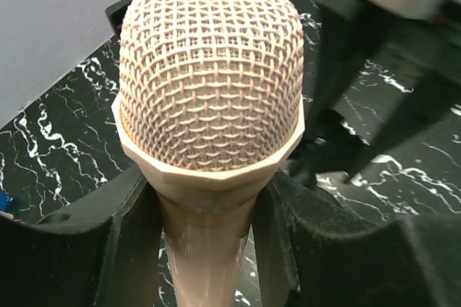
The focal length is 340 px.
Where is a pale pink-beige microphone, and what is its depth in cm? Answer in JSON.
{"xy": [207, 105], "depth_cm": 7.9}
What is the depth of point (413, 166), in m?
0.457
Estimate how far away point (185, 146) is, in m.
0.084
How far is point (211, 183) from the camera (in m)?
0.087
